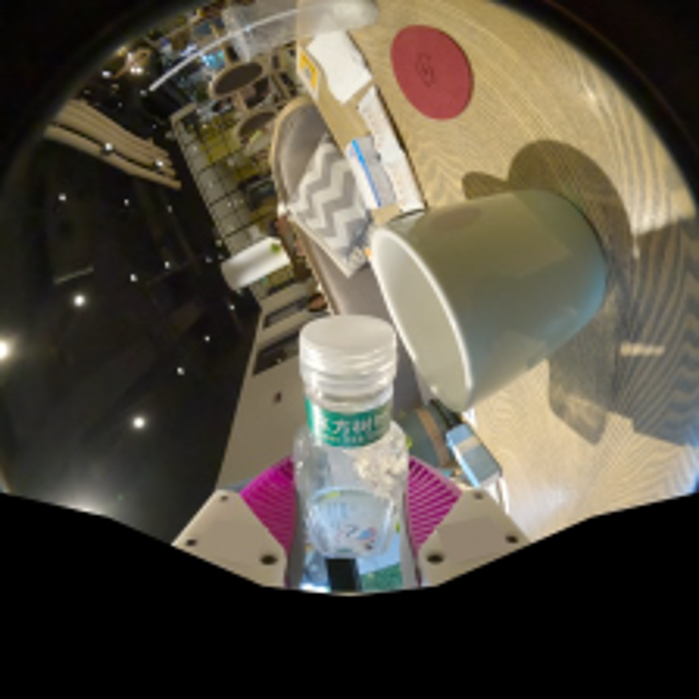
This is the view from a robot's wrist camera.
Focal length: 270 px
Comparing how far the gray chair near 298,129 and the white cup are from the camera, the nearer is the white cup.
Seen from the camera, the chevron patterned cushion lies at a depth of 955 mm.
